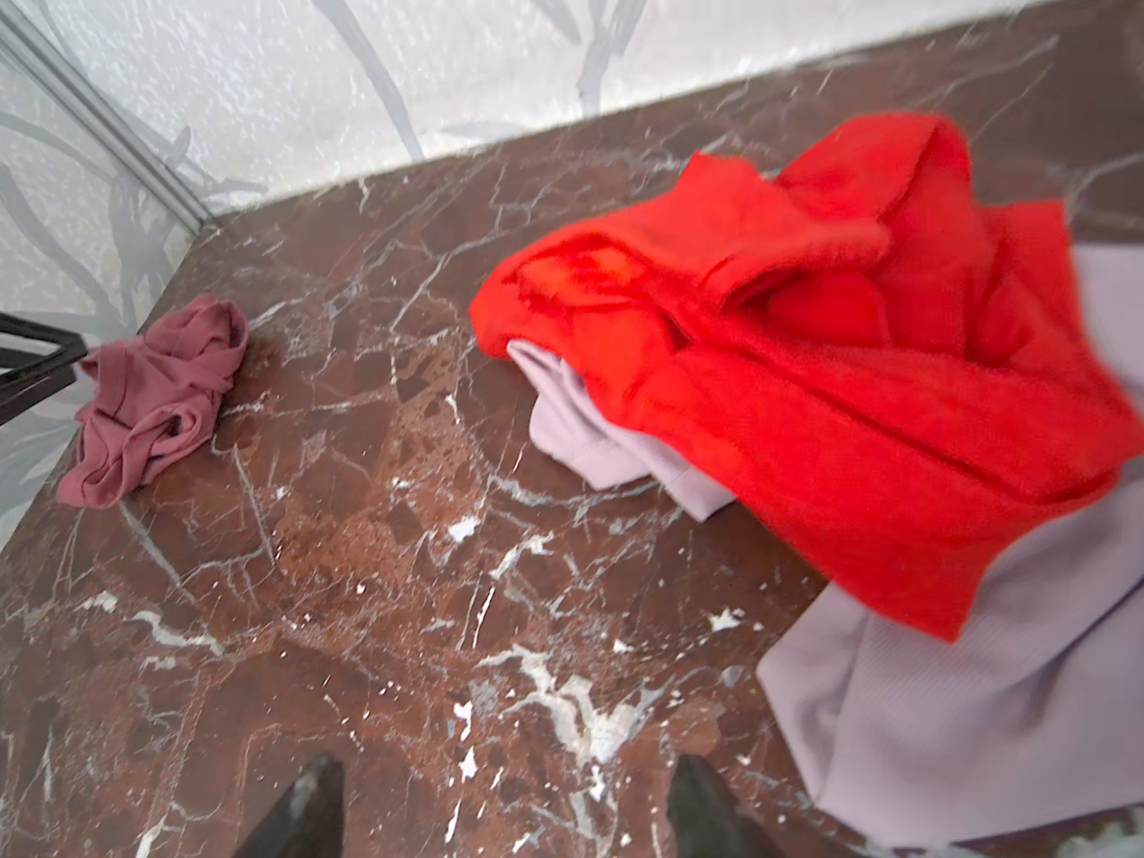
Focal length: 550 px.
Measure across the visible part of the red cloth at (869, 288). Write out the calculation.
Physical span ≈ 18.9 cm
Edge pixels: (735, 491), (965, 145)
Apparent span = √((965 − 735)² + (491 − 145)²) = 415 px
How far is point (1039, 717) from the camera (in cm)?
18.8
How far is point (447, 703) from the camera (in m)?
0.30
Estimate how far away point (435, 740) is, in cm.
29.3
